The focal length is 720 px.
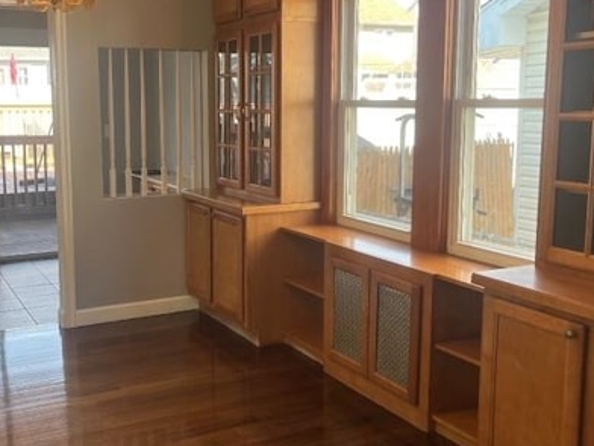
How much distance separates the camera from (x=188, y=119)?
17.8 ft

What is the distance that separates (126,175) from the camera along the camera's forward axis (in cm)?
502

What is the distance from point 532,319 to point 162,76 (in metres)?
3.39

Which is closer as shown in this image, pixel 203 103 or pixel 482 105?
pixel 482 105

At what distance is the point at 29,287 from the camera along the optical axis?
5.83 meters

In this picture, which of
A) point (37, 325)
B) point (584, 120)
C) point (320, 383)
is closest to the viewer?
point (584, 120)

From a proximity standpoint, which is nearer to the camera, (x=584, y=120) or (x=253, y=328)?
(x=584, y=120)

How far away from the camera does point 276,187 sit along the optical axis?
14.3 feet

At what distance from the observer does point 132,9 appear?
4.68 meters

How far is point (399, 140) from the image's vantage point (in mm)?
3921

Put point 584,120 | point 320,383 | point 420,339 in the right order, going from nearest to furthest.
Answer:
1. point 584,120
2. point 420,339
3. point 320,383

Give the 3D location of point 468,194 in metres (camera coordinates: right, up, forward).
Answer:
(0.82, 0.13, 3.49)

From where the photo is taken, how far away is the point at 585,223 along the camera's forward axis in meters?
2.60

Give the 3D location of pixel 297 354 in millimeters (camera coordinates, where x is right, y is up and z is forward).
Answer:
(1, -792, 4372)

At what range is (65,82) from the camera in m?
4.53

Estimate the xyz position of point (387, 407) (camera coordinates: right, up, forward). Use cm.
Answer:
(44, -91, 360)

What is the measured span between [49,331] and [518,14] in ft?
11.2

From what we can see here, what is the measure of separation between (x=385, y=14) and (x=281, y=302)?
1.82 m

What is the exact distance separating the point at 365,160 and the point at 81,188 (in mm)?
1904

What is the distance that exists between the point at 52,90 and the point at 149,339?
5.67 feet

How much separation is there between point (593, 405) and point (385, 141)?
78.8 inches

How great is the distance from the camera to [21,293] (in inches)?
222

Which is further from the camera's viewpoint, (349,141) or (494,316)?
(349,141)
